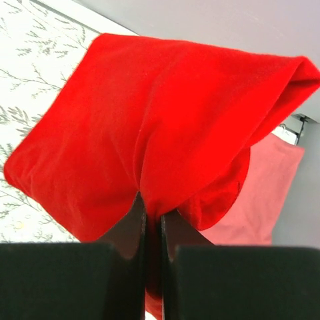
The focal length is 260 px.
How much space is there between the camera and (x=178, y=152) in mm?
111

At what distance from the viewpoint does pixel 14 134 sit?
30.0 centimetres

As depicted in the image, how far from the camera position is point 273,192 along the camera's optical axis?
0.382 meters

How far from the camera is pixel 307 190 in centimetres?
41.2

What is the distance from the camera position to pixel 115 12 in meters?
0.332

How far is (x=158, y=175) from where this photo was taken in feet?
0.362

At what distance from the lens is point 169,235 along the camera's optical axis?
3.29 inches

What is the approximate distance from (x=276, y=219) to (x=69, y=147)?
0.318 meters

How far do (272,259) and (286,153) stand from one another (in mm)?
401

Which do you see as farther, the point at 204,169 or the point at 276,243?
the point at 276,243

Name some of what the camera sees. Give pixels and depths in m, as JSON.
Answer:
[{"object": "red t-shirt", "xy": [150, 126], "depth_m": 0.121}]

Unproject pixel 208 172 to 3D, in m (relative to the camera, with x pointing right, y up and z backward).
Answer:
(0.019, -0.005, -0.106)

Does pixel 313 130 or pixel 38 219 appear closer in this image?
pixel 38 219

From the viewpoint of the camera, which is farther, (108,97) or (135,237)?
(108,97)

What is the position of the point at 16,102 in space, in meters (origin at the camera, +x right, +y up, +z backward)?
(-0.166, 0.066, -0.301)

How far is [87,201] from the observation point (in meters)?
0.156

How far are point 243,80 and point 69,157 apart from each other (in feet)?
0.382

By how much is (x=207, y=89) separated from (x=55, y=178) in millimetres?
114
